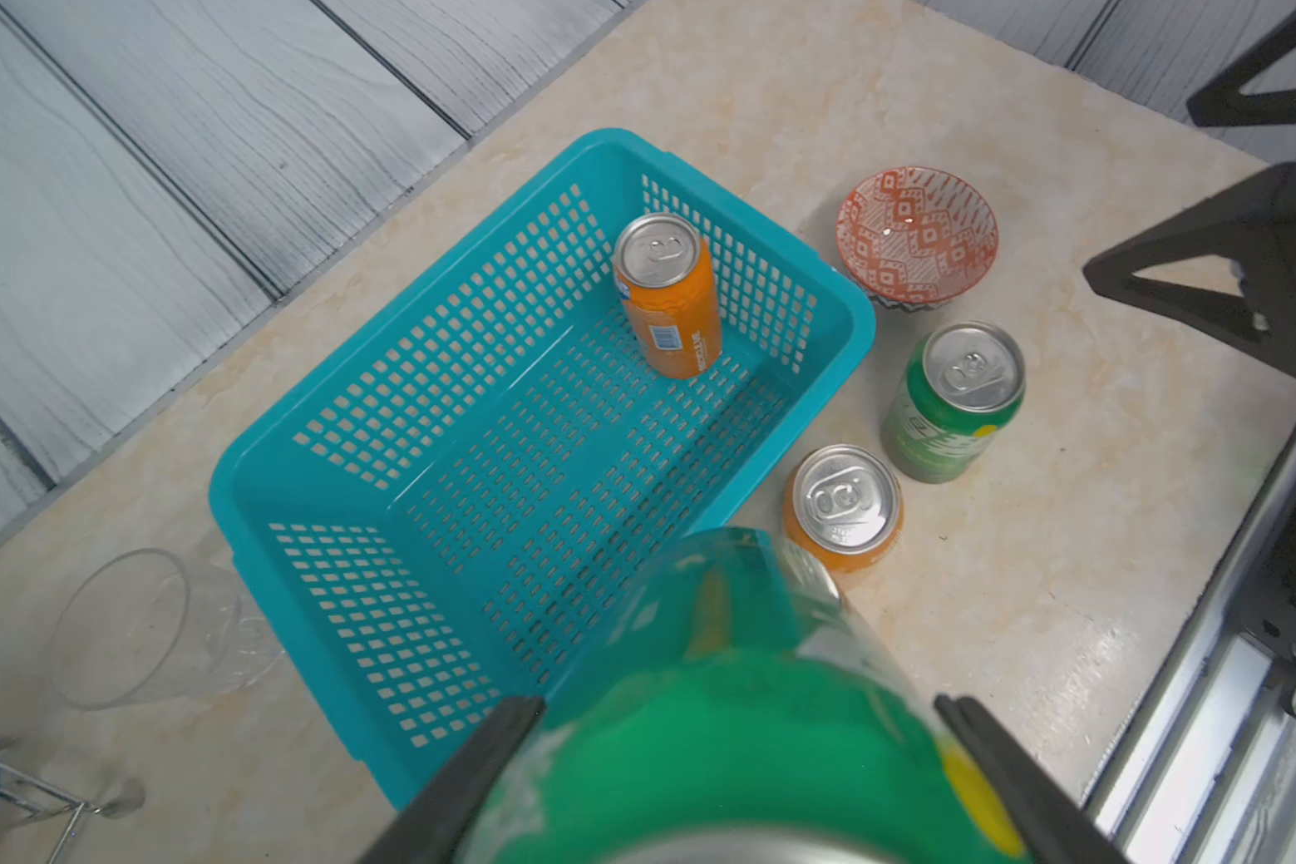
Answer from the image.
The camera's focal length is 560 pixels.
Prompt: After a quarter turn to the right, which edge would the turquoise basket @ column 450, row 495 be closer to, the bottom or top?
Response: top

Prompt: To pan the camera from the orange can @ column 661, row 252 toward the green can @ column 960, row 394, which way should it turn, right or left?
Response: right

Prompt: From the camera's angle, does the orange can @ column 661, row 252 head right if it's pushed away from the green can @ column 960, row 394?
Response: no

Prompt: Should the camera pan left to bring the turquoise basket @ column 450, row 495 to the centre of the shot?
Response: yes

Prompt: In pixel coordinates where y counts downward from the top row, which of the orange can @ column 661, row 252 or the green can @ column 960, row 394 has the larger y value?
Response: the green can

